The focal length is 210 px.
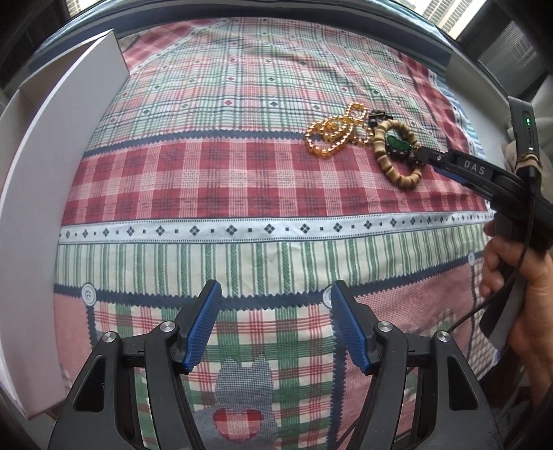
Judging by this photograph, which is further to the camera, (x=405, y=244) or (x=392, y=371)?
(x=405, y=244)

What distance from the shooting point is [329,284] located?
0.181m

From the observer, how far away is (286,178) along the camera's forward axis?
0.200 meters

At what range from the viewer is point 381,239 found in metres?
0.198

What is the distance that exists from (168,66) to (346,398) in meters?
0.478

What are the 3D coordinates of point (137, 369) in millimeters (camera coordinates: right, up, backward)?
(-130, -132, -138)

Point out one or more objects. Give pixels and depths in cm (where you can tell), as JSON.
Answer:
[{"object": "tan wooden bead bracelet", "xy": [394, 166]}, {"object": "white open box", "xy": [52, 194]}, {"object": "green stone", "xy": [397, 142], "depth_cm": 22.7}, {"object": "gold bead chain", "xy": [332, 133]}]

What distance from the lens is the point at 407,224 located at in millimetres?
206

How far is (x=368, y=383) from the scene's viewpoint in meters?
0.162

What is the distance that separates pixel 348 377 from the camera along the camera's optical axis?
6.34 inches

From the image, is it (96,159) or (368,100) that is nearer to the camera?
(96,159)

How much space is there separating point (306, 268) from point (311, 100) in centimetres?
20.2

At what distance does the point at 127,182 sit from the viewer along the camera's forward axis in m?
0.177

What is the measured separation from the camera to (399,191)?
218 mm

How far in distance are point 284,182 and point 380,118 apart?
0.178 m

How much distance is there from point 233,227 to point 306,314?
0.321 feet

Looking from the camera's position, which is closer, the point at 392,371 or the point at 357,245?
the point at 392,371

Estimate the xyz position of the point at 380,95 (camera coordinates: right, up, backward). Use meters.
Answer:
(0.159, 0.201, -0.246)
